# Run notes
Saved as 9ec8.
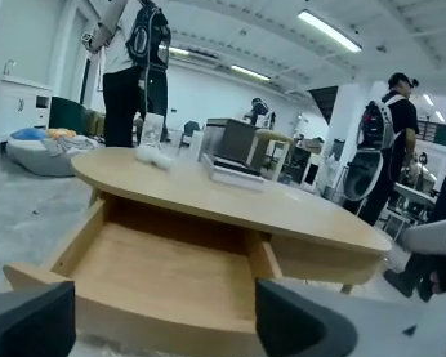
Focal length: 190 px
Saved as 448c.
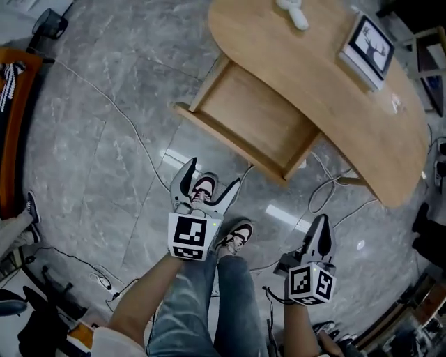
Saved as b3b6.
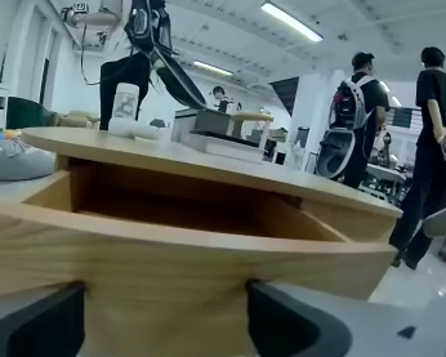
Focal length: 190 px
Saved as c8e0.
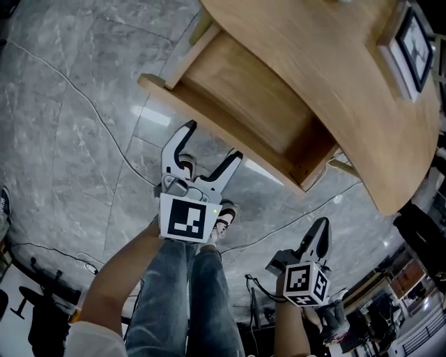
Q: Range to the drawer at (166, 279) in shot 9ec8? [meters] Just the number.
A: 0.29
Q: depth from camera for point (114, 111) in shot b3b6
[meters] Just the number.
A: 0.48
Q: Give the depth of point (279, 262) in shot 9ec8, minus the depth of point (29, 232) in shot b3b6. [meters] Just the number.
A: 0.35
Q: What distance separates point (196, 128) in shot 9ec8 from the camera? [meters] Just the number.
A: 5.34
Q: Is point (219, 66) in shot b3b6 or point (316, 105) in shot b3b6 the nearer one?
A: point (316, 105) in shot b3b6
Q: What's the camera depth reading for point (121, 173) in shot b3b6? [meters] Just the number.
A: 0.33
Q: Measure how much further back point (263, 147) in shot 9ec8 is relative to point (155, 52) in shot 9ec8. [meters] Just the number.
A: 0.80
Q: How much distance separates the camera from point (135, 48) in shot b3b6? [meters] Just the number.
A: 0.91
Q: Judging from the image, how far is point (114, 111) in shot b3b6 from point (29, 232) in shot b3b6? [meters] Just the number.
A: 0.51
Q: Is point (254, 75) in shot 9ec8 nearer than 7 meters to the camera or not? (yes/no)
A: yes
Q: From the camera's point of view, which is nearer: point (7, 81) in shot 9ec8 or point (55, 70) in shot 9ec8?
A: point (7, 81) in shot 9ec8
